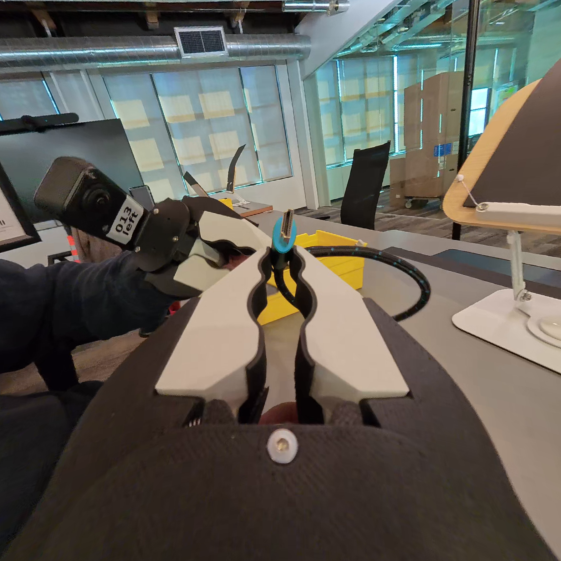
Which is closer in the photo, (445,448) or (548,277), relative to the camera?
(445,448)

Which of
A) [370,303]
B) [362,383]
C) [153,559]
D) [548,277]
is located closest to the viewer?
[153,559]

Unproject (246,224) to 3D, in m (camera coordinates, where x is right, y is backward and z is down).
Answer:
(-0.029, -0.210, -0.048)

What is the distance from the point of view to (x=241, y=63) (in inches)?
171.14

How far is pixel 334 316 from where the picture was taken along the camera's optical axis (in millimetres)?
87

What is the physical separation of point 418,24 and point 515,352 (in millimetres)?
5902

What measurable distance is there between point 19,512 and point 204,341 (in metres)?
0.250

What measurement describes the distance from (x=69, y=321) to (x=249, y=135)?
532.4 centimetres

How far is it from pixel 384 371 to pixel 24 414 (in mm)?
334

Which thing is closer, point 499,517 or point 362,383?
point 499,517

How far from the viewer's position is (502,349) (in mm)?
336

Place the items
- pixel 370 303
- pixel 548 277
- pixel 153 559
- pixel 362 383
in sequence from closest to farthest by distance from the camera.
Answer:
pixel 153 559, pixel 362 383, pixel 370 303, pixel 548 277

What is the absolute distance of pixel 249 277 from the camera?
0.105 metres

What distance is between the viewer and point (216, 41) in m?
3.522

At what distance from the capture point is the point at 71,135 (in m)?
2.774

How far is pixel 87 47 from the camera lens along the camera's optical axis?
3.117 metres

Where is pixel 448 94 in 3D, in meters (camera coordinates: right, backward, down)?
(2.031, -2.968, -2.254)

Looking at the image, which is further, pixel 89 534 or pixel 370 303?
pixel 370 303

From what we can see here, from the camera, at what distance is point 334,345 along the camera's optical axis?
0.076 meters

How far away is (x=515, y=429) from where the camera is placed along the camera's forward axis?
248mm

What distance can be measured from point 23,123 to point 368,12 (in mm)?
4121

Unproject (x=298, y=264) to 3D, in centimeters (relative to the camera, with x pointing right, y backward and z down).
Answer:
(0.9, -11.8, -0.8)

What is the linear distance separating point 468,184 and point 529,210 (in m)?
0.115
